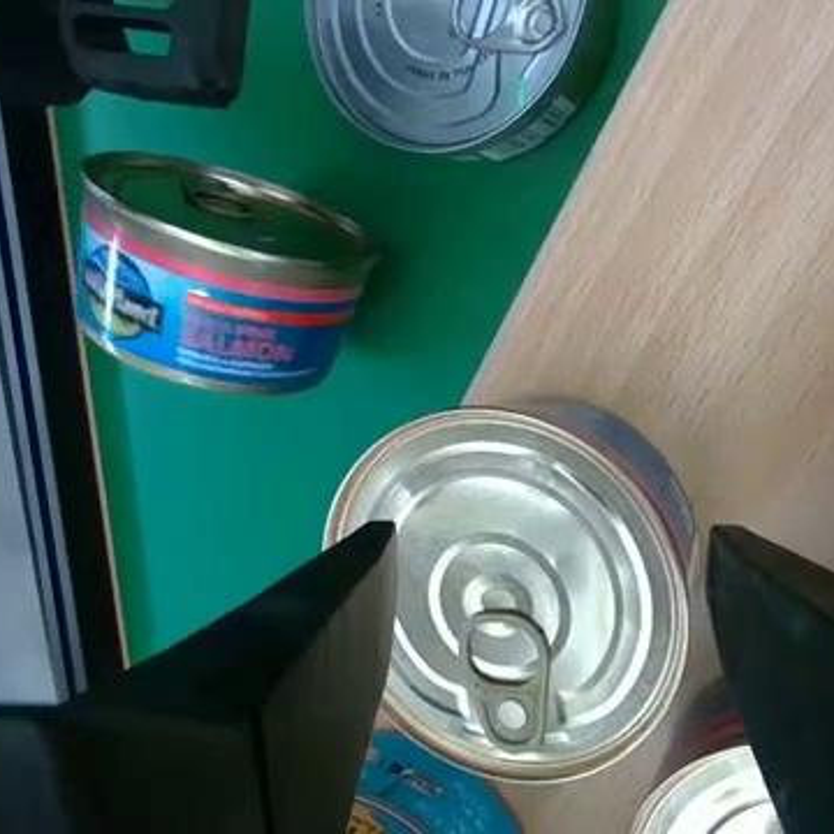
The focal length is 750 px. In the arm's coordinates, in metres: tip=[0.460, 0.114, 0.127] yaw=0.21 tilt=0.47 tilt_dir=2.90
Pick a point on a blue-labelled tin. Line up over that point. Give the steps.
Blue-labelled tin: pixel (420, 798)
Where the gripper would land: (631, 492)
Error right in the image ≈ -0.060 m
Error up in the image ≈ -0.096 m
Image right, in the arm's axes = (cos(yaw), sin(yaw)) = (cos(0.21), sin(0.21)) = (0.978, 0.208)
Image up, in the arm's axes = (-sin(yaw), cos(yaw)) = (-0.208, 0.978)
Move = error right × image right + error up × image up = -0.060 × (0.978, 0.208) + (-0.096) × (-0.208, 0.978) = (-0.039, -0.106) m
Goal = tip + move = (0.460, 0.114) + (-0.039, -0.106) = (0.421, 0.008) m
Length of the move = √((-0.039)² + (-0.106)²) = 0.113 m
Lined up before the move (within 0.02 m)? 0.113 ≥ 0.02, so no
